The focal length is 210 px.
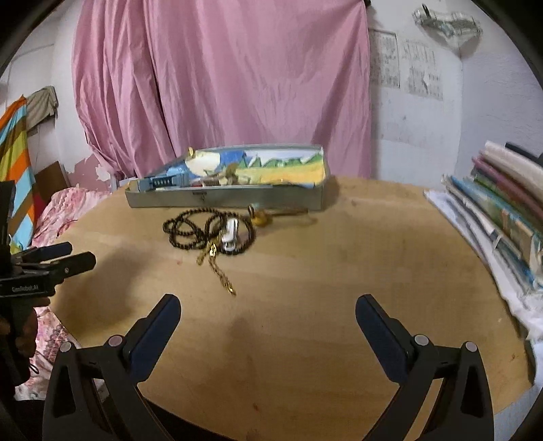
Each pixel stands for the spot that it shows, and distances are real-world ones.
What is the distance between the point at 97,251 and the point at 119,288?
117 millimetres

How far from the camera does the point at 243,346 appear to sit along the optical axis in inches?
5.13

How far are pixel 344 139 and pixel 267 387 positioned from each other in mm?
874

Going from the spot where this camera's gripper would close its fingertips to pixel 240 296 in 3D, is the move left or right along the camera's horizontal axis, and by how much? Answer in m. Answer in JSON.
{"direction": "left", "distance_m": 0.024}

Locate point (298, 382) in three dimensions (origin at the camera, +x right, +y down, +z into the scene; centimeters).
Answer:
(1.9, 9.1, 10.6)

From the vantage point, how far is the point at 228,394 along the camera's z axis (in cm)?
10.1

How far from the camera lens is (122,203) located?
36.9 centimetres

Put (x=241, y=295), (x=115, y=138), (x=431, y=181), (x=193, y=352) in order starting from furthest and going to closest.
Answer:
(x=115, y=138) → (x=431, y=181) → (x=241, y=295) → (x=193, y=352)

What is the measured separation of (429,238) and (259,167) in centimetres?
34.4

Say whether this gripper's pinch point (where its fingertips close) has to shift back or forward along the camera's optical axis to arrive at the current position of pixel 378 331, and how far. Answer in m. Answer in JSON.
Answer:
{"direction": "back", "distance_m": 0.054}

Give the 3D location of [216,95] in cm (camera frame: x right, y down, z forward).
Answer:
(-23.7, -64.7, 78.2)

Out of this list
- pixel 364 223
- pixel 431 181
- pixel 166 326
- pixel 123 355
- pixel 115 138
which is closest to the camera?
pixel 123 355

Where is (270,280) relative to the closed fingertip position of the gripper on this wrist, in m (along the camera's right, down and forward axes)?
(0.001, 0.002, 0.050)

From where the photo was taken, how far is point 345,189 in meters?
0.317

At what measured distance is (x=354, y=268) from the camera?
0.591 ft

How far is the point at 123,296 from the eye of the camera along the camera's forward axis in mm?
168

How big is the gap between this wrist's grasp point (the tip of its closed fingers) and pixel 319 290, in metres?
0.055

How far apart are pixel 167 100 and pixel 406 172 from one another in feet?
3.844

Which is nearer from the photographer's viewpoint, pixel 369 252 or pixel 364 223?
pixel 369 252

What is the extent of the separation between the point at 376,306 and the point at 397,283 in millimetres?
100

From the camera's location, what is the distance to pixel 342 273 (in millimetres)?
177

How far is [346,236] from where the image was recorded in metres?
0.220

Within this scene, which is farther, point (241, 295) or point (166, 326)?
point (241, 295)

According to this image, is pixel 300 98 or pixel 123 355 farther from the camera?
pixel 300 98

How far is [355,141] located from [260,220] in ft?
2.354

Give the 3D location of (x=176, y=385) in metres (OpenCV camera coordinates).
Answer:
(-0.062, 0.101, 0.104)

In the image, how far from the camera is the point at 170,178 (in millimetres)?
321
